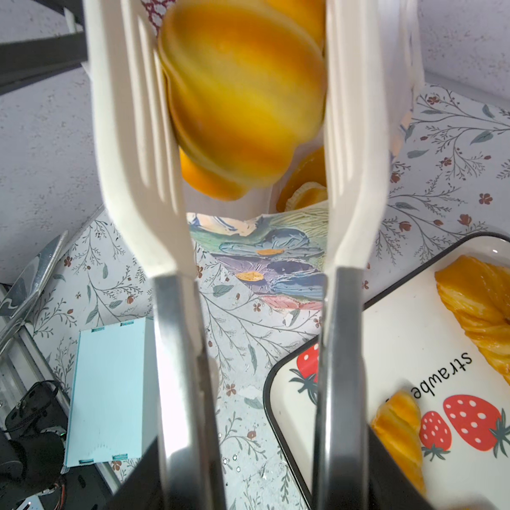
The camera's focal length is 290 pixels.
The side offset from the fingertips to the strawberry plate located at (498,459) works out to 23.5 cm right.
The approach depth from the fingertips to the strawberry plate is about 10.3 cm.
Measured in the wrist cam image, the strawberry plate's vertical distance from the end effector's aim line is 22.0 cm down.
